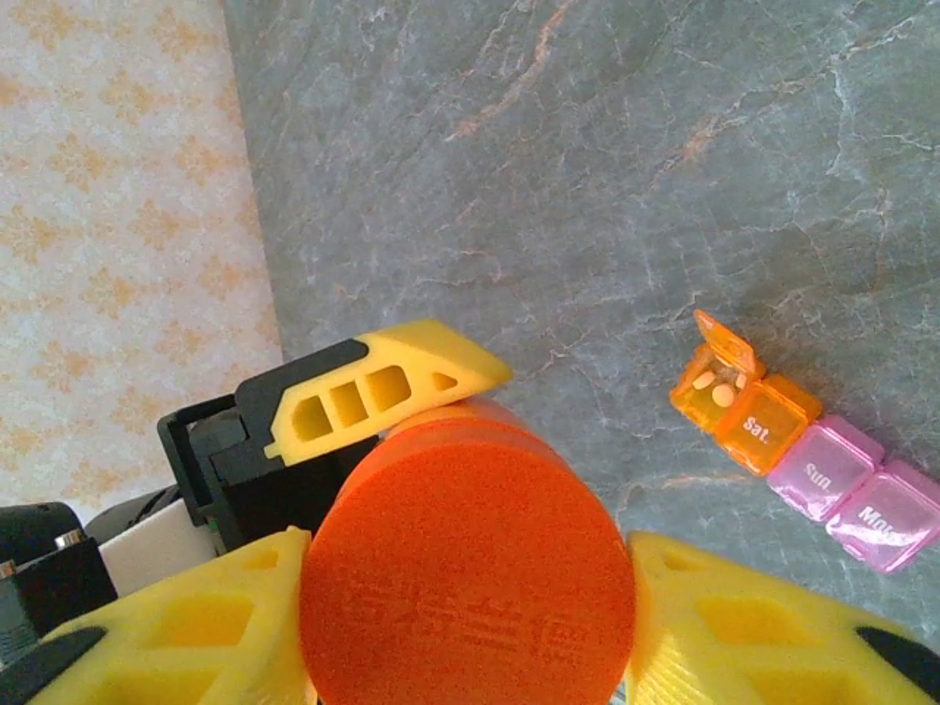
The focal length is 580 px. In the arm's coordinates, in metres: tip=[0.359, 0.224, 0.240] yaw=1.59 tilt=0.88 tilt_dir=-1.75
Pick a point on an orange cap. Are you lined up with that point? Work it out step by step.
Orange cap: at (467, 579)
Where the gripper would land if lowered vertically: (478, 563)
Gap right in the image ≈ 0.009 m
Gap up in the image ≈ 0.007 m (measured in the arm's xy plane; from this camera angle, the point appears below the landing spot)
Image right, in the arm's axes = (cos(yaw), sin(yaw)) = (cos(1.59), sin(1.59)) = (-0.019, 1.000)
Image up, in the arm's axes = (-sin(yaw), cos(yaw)) = (-1.000, -0.019)
Move = gap right × image right + gap up × image up = 0.009 × (-0.019, 1.000) + 0.007 × (-1.000, -0.019) = (-0.007, 0.009) m
New position = tip + move = (0.359, 0.224) + (-0.007, 0.009) = (0.352, 0.233) m
Length of the move = √((-0.007)² + 0.009²) = 0.011 m
Lined up (within 0.02 m)? 0.011 < 0.02, so yes
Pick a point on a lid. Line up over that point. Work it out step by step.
Lid: at (732, 348)
Where the gripper would land if lowered vertically: (478, 563)
Gap right in the image ≈ -0.045 m (measured in the arm's xy plane; from this camera angle, the point appears right of the landing spot)
Gap up in the image ≈ -0.011 m (measured in the arm's xy plane; from this camera angle, the point appears above the landing spot)
Image right, in the arm's axes = (cos(yaw), sin(yaw)) = (cos(1.59), sin(1.59)) = (-0.019, 1.000)
Image up, in the arm's axes = (-sin(yaw), cos(yaw)) = (-1.000, -0.019)
Move = gap right × image right + gap up × image up = -0.045 × (-0.019, 1.000) + (-0.011) × (-1.000, -0.019) = (0.012, -0.045) m
New position = tip + move = (0.359, 0.224) + (0.012, -0.045) = (0.371, 0.179) m
Length of the move = √(0.012² + (-0.045)²) = 0.047 m
Lined up before moving (within 0.02 m)? 0.047 ≥ 0.02, so no
